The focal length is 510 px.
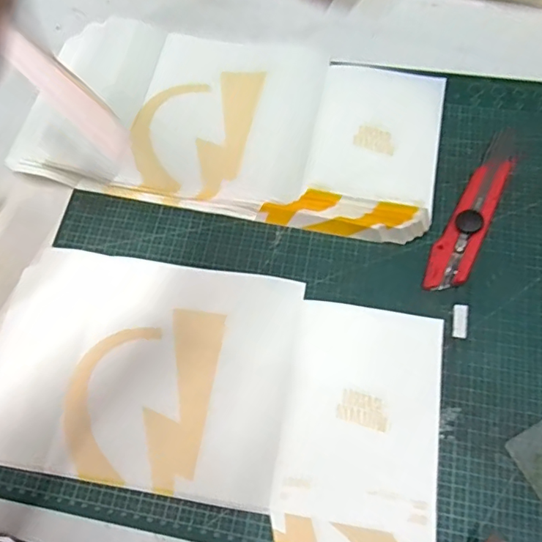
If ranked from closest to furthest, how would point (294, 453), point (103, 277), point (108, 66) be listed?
1. point (294, 453)
2. point (103, 277)
3. point (108, 66)

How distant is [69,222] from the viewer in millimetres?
466

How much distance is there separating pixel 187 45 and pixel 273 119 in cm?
13.8

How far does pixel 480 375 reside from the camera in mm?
391

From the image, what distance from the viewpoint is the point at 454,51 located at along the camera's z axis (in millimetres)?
533

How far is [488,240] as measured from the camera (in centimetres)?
43.5

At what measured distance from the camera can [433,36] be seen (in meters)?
0.541

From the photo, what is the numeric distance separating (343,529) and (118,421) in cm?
18.4

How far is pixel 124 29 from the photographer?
0.528 m

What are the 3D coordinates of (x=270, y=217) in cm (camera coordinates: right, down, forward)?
(0.0, -4.8, 44.8)

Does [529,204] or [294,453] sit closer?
[294,453]

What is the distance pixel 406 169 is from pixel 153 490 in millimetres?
338

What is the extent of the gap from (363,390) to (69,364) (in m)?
0.235

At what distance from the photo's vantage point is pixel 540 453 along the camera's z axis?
36.8 cm

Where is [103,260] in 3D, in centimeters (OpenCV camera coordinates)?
(-14.7, -0.9, 44.5)

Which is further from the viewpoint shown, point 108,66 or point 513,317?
point 108,66

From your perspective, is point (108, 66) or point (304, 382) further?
point (108, 66)

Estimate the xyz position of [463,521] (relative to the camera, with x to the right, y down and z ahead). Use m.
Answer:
(0.134, 0.174, 0.353)

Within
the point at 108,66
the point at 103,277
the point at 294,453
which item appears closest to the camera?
the point at 294,453

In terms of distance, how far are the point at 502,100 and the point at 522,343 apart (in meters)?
0.244

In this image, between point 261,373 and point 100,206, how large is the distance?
0.220 metres

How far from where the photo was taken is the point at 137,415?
1.293 feet

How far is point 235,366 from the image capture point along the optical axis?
400 mm
